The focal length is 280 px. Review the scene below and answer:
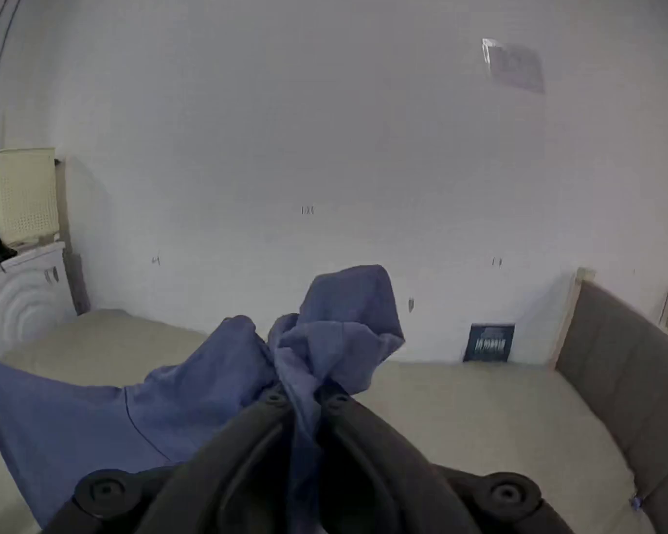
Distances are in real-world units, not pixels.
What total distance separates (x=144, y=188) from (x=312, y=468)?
115.7cm

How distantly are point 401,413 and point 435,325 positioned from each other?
345 mm

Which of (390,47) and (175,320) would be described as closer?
(390,47)

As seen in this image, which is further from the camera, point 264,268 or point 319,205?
point 264,268

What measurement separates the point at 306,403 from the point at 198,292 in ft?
3.318

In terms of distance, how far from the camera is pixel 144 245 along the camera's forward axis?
3.138 feet

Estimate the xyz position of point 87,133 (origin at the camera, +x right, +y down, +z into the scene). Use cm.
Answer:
(-116.7, -64.1, 85.9)

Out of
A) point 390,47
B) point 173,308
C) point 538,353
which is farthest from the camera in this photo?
point 173,308

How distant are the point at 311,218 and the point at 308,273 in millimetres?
178

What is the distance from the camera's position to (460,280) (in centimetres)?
82.9

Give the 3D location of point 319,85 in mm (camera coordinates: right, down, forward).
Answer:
(-34, -552, 725)

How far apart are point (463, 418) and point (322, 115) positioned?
36.62 inches

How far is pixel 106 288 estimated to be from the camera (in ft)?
3.477

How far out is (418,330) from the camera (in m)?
0.890

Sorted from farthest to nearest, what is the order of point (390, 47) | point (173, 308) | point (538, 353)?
point (173, 308) > point (538, 353) > point (390, 47)

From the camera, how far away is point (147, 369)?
0.707 m

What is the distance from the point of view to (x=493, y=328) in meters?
0.852

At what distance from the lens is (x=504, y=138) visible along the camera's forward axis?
0.692 meters

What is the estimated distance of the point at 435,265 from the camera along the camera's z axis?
2.719 ft

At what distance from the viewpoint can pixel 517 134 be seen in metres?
0.679

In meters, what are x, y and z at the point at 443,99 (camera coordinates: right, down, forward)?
(0.336, -0.496, 0.689)

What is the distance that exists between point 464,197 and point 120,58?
151.9 cm

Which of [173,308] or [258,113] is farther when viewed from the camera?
[173,308]
